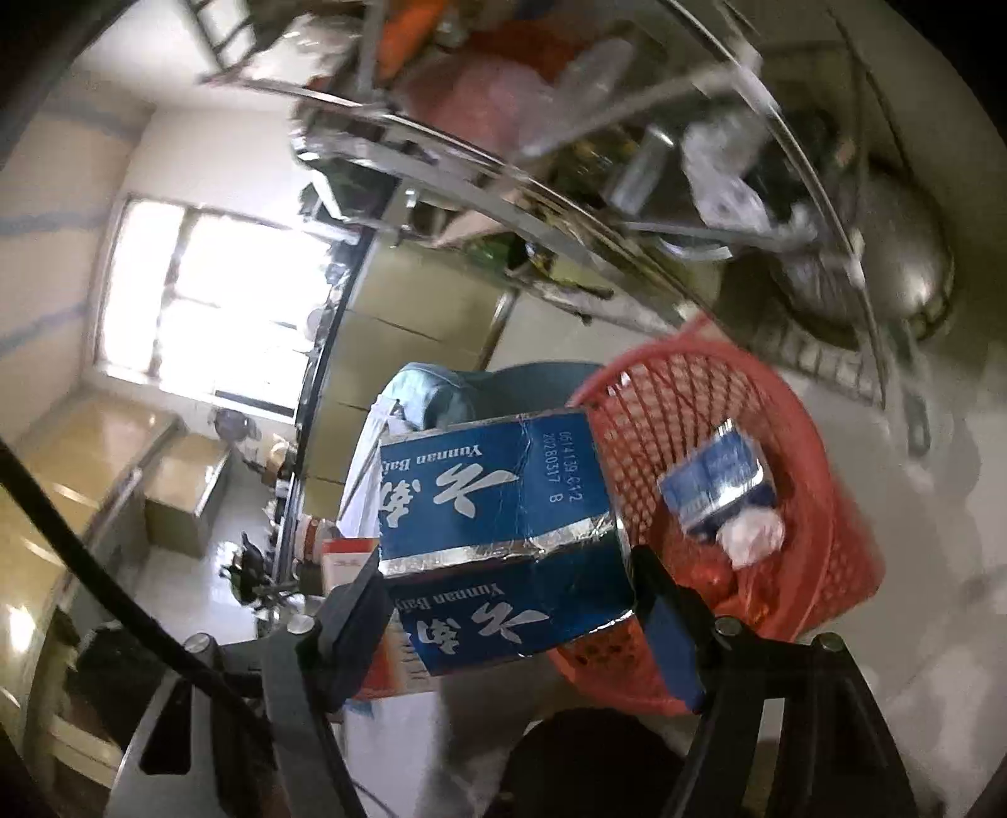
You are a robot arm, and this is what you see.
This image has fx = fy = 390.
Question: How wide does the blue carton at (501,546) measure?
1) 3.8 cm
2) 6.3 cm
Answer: 2)

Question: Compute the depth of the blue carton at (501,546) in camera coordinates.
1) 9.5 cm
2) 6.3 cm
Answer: 1)

